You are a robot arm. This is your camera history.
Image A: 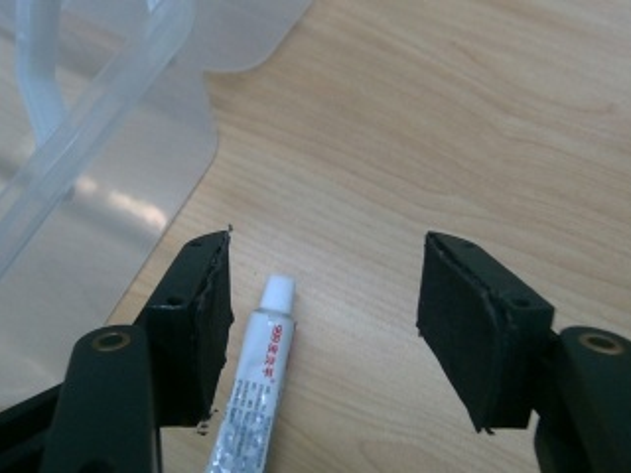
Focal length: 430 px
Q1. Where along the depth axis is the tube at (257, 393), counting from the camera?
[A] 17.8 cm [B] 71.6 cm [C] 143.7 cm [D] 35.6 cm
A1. [A]

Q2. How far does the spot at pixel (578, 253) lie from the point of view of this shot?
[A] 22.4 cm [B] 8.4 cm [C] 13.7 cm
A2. [A]

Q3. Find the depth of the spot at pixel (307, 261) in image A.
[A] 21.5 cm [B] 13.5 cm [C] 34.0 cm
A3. [A]

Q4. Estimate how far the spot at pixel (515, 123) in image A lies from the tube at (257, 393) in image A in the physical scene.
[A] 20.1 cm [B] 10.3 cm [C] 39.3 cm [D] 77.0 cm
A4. [A]

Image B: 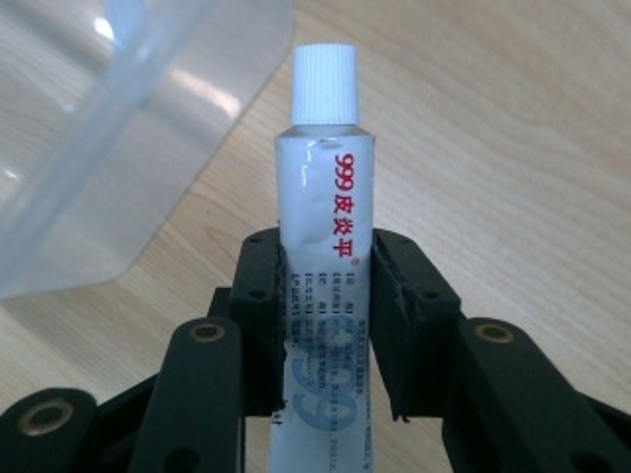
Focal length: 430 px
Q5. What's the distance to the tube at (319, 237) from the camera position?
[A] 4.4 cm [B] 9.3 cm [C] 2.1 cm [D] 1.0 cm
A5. [B]

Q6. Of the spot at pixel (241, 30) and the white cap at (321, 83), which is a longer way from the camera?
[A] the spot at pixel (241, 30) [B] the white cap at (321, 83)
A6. [A]

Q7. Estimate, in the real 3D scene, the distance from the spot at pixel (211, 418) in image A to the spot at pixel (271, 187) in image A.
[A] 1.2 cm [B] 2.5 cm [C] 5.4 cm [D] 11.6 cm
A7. [D]

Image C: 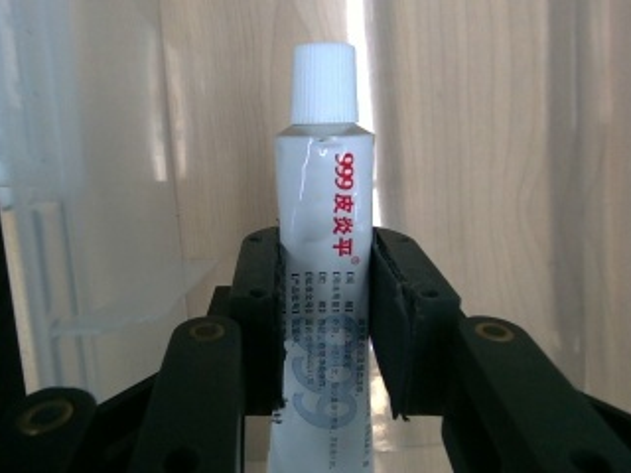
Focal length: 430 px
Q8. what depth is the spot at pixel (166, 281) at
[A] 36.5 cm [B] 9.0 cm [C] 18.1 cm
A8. [C]

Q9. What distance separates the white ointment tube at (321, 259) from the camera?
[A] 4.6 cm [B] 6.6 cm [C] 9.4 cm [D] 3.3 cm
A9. [C]

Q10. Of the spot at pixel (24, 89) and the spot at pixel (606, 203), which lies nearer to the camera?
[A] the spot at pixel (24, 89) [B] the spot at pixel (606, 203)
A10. [A]

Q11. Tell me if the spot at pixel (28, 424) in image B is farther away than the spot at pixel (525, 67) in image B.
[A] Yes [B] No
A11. [B]

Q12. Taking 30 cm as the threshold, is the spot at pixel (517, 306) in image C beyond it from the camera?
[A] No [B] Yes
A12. [A]

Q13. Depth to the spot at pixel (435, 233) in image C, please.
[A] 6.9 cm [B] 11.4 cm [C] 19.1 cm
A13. [C]

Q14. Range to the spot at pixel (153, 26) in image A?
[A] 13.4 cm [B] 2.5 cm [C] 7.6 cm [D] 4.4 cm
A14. [A]

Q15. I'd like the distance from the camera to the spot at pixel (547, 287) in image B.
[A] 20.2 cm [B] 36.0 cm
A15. [A]

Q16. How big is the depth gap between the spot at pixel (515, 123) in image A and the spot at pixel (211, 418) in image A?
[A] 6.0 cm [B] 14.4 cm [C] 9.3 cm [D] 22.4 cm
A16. [A]

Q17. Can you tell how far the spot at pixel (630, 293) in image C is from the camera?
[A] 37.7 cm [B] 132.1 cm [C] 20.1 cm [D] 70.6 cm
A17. [C]

